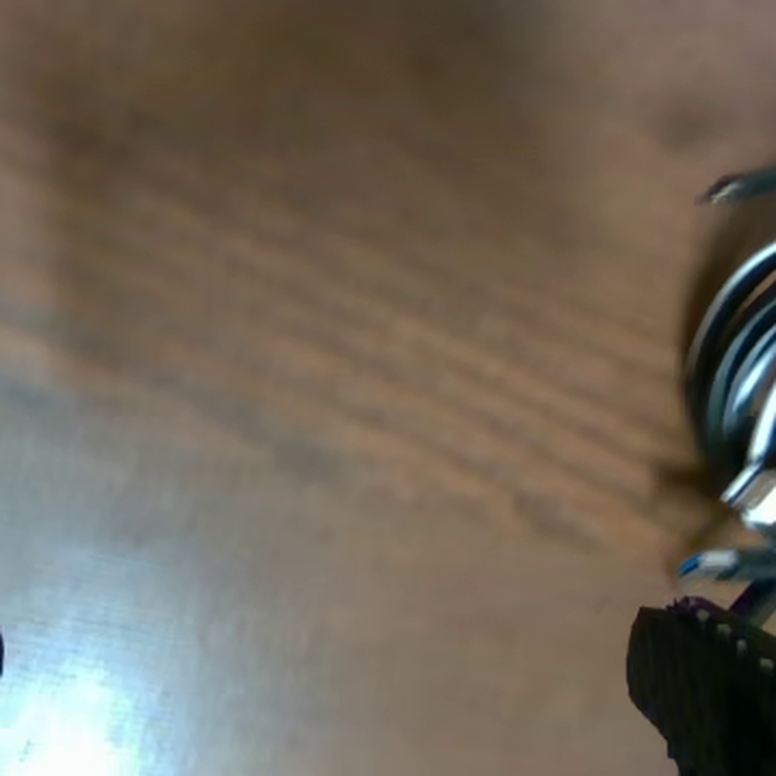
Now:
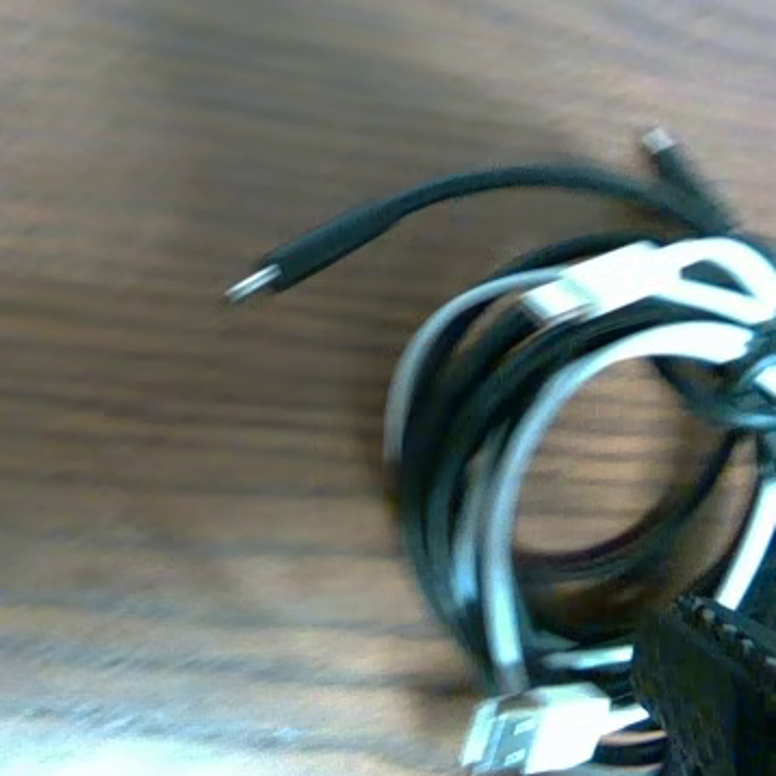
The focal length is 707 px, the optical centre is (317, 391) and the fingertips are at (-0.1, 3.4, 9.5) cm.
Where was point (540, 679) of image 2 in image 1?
[772, 469]
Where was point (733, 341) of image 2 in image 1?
out of view
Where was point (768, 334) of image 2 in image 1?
out of view
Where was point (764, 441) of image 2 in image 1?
out of view
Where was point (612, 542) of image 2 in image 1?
out of view
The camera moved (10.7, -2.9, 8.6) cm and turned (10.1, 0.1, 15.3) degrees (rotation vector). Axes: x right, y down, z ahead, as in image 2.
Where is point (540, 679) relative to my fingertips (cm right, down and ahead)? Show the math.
In image 1: (772, 469)
Lens distortion: small
Without the rotation = (772, 469) rotated by (-10.1, -0.1, -15.3) degrees = (801, 470)
Parallax in x = 801 - 540 = 261 px
Pixels from centre = 801 - 317 = 484 px
Depth = (focal length * move right - pixels from centre * move ahead) / parallax = (707 * 10.7 - 484 * 8.6) / 261 = (7564.9 - 4162.4) / 261 = 3402.5 / 261 = 13.0 cm
Right of the camera = (x - centre x) * depth / focal length = (540 - 317) * 13.0 / 707 = 4.1 cm
Down from the camera = (y - centre y) * depth / focal length = (679 - 391) * 13.0 / 707 = 5.3 cm
Offset = (right, down, depth) - fingertips = (4.1, 5.3, 13.0) - (-0.1, 3.4, 9.5) = (4.2, 1.9, 3.5) cm
If I closed now, would that point be between the fingertips? no
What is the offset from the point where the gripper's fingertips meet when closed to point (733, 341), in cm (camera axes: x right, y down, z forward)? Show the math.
In image 1: out of view, so can't triangulate
Estimated depth: about 12.8 cm
Right of the camera = (x - centre x) * depth / focal length = (733 - 317) * 12.8 / 707 = 7.5 cm
Down from the camera = (y - centre y) * depth / focal length = (341 - 391) * 12.8 / 707 = -0.9 cm
Offset = (right, down, depth) - fingertips = (7.5, -0.9, 12.8) - (-0.1, 3.4, 9.5) = (7.6, -4.3, 3.3) cm
If I closed now, would that point be between the fingertips? no
